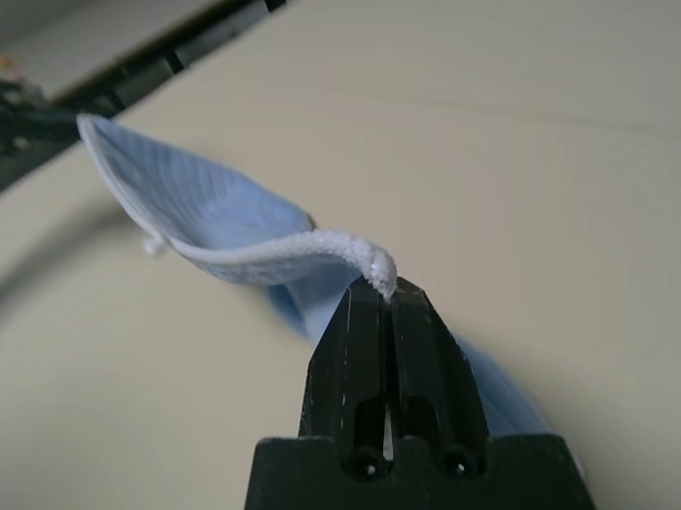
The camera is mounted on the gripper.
Input: Along the viewing direction, how far away is the spot at <69, 301> in centimeters?
Output: about 45.9 cm
Input: Distance from camera: which is greater, the spot at <611, 365> or the spot at <112, 229>?
Output: the spot at <112, 229>
Input: Depth reading at the spot at <105, 413> in centimeters?
Output: about 34.2 cm
Input: Next: the spot at <361, 381> or the spot at <598, 96>, which is closer to the camera?
Output: the spot at <361, 381>
Input: Tell me how far into the scene the spot at <590, 427> sits, measured from the camera. (in centimeters)
Output: about 25.0 cm
Input: In three-dimensional space, how far apart are the spot at <69, 301> and the spot at <105, 413> in centimeters?
Output: about 17.4 cm
